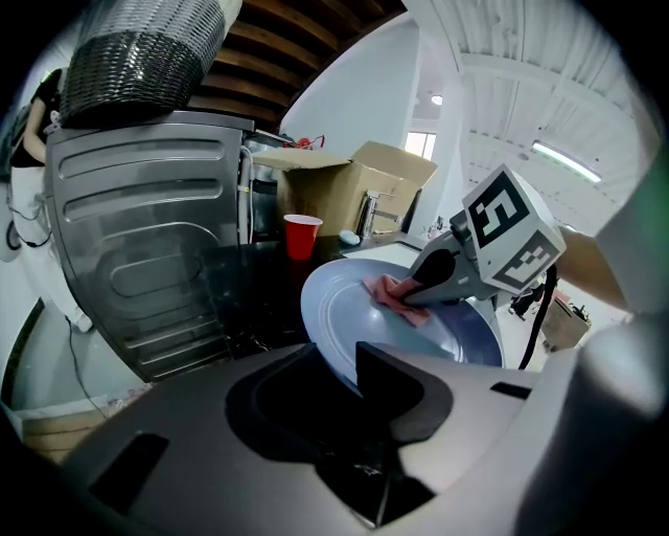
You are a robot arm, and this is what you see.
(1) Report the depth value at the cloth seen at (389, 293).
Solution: 0.217m from the camera.
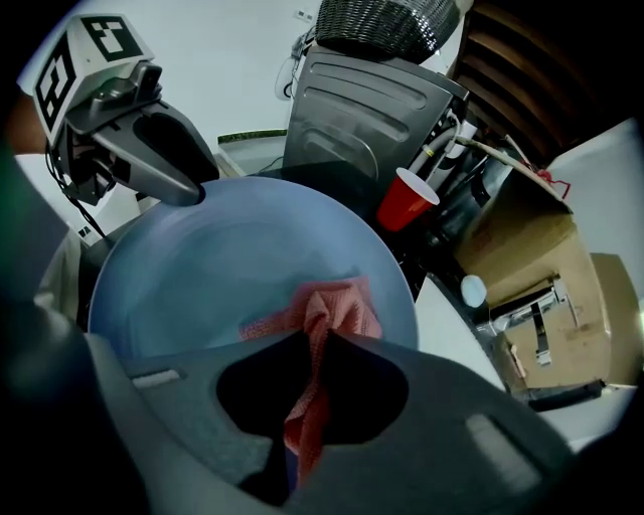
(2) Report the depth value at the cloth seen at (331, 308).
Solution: 0.114m from the camera.
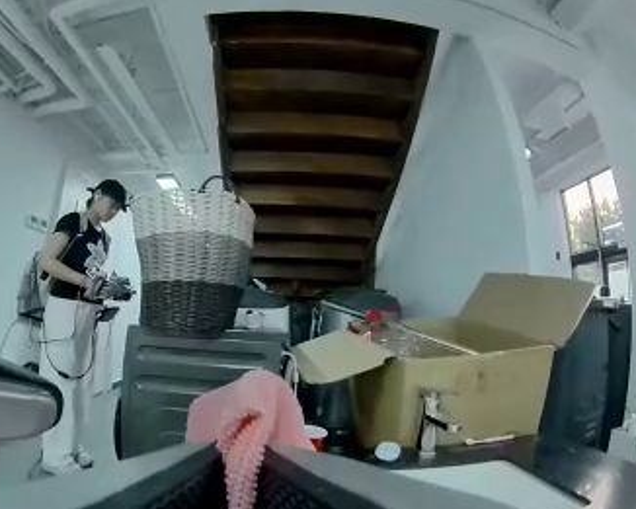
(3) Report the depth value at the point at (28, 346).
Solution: 1.324m from the camera.
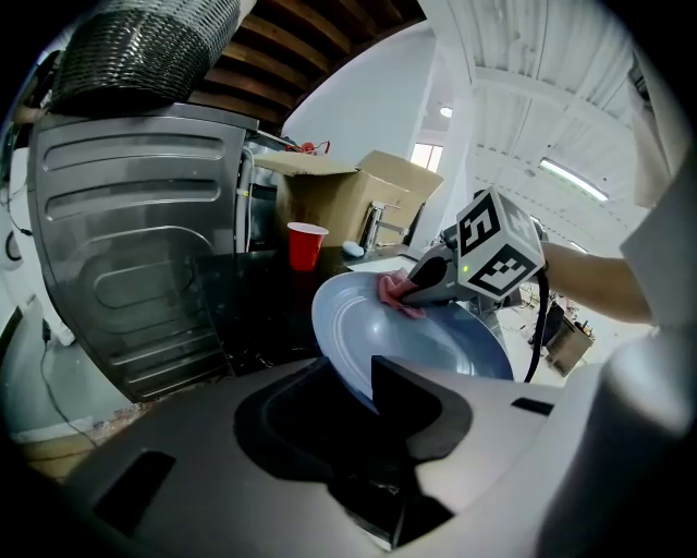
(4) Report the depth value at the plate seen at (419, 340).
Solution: 0.210m from the camera.
